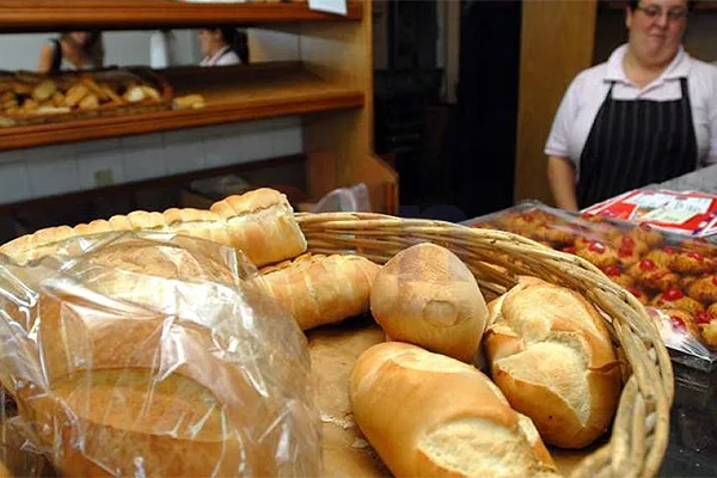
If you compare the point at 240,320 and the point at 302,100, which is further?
the point at 302,100

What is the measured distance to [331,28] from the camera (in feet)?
7.40

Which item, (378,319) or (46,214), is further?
(46,214)

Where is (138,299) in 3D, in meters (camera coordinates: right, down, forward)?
(-0.21, 0.06, 0.63)

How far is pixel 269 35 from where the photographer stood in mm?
2463

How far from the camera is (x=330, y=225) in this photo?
105 cm

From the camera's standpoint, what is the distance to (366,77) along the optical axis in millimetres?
2184

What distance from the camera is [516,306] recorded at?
2.69 feet

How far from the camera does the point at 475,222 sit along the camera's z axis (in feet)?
5.14

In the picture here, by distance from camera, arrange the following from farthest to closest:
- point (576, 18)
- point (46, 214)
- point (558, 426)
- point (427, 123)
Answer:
point (427, 123), point (576, 18), point (46, 214), point (558, 426)

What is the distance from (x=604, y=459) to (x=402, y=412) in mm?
186

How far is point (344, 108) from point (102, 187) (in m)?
0.83

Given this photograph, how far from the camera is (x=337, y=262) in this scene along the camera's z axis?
970 mm

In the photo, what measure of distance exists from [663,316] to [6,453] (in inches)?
38.7

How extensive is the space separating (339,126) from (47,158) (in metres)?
0.96

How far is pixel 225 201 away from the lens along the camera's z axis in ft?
3.36

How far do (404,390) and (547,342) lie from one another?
0.65ft

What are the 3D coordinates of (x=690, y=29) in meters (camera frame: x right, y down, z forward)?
(1.67, -1.06, 3.33)

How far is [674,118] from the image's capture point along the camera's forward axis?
7.57 feet

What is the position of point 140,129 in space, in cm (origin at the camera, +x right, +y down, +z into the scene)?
(-56, -28, 171)

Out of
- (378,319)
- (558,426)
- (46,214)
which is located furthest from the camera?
(46,214)

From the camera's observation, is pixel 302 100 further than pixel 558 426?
Yes

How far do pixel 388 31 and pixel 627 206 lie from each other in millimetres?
2339
